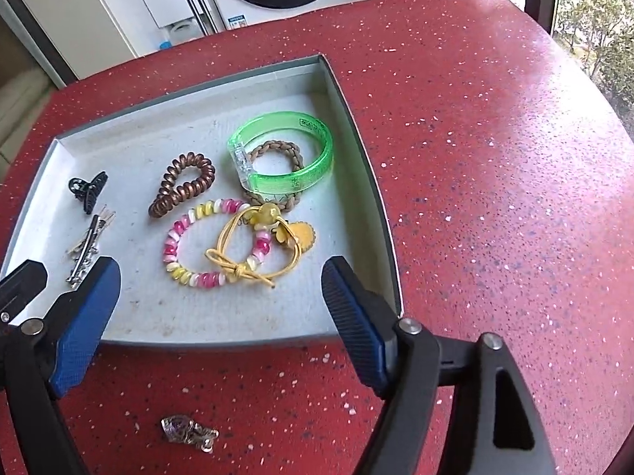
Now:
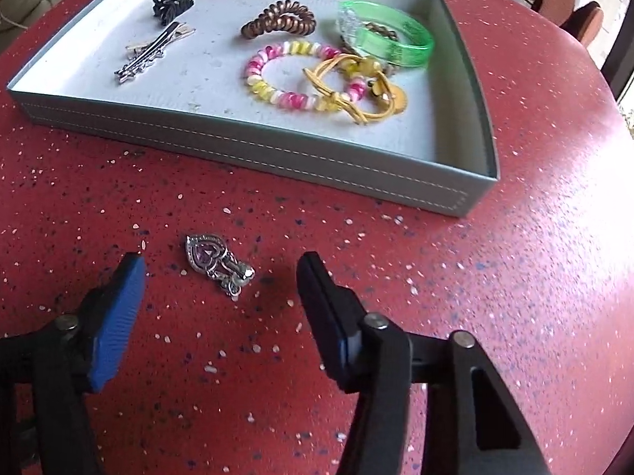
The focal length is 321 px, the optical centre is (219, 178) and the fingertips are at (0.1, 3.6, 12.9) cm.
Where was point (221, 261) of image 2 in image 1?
[190, 431]
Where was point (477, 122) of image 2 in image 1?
[382, 236]
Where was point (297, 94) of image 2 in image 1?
[210, 273]
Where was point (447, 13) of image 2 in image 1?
[338, 91]
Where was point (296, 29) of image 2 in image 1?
[195, 193]
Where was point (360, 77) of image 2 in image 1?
[263, 229]
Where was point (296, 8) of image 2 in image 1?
[191, 159]
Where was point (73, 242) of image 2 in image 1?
[89, 431]
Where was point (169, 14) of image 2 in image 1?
[89, 201]
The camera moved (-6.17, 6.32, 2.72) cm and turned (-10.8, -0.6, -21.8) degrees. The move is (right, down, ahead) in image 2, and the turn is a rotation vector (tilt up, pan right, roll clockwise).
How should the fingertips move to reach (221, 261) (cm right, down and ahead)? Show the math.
In image 1: (190, 431)
Lens distortion: too large to triangulate
Depth by eye ≈ 13.3 cm
Right of the camera = (x - centre x) × depth / focal length = (221 - 219) × 13.3 / 321 = 0.1 cm
Down from the camera = (y - centre y) × depth / focal length = (261 - 178) × 13.3 / 321 = 3.4 cm
Offset = (right, down, depth) - fingertips = (0.1, 3.4, 13.3) - (0.1, 3.6, 12.9) = (0.0, -0.2, 0.4) cm
Between the fingers? yes
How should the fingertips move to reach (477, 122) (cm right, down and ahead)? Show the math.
In image 1: (382, 236)
Lens distortion: too large to triangulate
Depth by eye ≈ 12.4 cm
Right of the camera ≈ 13.3 cm
Down from the camera ≈ -2.9 cm
Offset = (right, down, depth) - fingertips = (13.3, -2.9, 12.4) - (0.1, 3.6, 12.9) = (13.2, -6.5, -0.5) cm
Between the fingers? no
